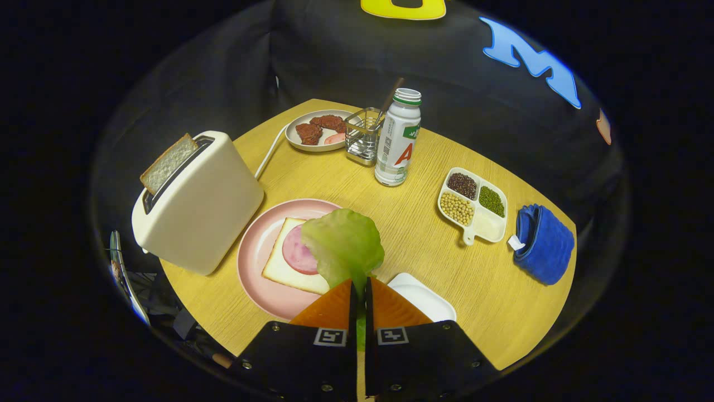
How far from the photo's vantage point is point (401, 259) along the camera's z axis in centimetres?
27.0

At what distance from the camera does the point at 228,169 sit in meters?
0.205

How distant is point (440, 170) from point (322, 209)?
0.276 m

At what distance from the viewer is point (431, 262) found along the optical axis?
26.5 centimetres

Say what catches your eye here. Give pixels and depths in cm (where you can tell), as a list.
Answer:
- leafy greens (342, 245)
- white tray (423, 295): 22.1 cm
- bread (278, 262): 22.8 cm

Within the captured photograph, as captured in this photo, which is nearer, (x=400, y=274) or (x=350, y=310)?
(x=350, y=310)

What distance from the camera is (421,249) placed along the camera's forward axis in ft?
0.913

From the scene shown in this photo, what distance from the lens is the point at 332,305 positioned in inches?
3.80

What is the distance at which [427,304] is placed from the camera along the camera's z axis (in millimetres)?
212

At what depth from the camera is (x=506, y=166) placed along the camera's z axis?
47.1 centimetres

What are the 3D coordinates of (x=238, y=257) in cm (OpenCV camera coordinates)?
(-19.1, 8.7, 22.7)

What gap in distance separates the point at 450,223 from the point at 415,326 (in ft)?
0.903

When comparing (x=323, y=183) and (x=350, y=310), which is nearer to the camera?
(x=350, y=310)

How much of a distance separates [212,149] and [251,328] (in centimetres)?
31.2

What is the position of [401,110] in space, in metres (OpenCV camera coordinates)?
(0.054, -0.150, 0.209)

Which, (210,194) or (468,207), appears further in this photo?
(468,207)

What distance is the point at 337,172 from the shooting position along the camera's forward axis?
1.227 ft

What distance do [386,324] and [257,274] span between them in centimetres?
24.5
